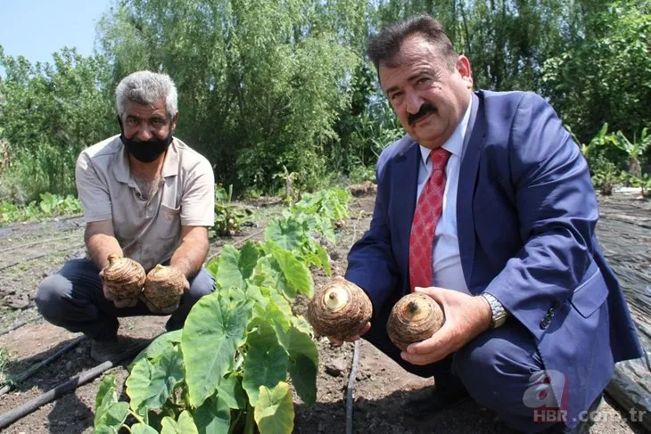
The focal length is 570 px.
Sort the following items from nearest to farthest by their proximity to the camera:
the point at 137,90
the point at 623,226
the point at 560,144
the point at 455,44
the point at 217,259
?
the point at 560,144, the point at 137,90, the point at 217,259, the point at 623,226, the point at 455,44

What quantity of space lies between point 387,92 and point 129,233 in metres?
1.65

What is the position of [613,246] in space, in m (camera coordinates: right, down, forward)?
(2.31, 0.24, 4.58)

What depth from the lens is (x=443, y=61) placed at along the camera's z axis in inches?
81.9

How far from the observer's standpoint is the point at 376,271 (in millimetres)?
2254

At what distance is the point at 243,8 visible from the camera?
12.6 meters

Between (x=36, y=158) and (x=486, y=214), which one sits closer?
(x=486, y=214)

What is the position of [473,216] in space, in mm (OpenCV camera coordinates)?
(526, -3, 2035)

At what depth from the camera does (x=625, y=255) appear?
4.29 m

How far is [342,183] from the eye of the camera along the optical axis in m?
13.5

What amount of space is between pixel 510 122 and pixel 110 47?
15.6m

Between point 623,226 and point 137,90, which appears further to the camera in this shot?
point 623,226

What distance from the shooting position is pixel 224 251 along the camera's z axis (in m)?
2.71

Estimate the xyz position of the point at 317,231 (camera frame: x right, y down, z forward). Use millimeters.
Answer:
(-80, 135, 5406)

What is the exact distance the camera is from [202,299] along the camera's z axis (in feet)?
6.40

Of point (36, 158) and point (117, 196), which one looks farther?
point (36, 158)

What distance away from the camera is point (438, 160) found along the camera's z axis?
2.21 m

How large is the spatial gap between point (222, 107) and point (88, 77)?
13.5 m

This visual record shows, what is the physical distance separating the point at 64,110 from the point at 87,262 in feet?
73.1

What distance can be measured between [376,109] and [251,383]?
46.4ft

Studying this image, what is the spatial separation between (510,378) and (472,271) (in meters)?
0.39

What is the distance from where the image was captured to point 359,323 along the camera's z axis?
1945 mm

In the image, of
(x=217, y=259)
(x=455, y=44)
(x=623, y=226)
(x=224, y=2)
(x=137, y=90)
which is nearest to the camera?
(x=137, y=90)
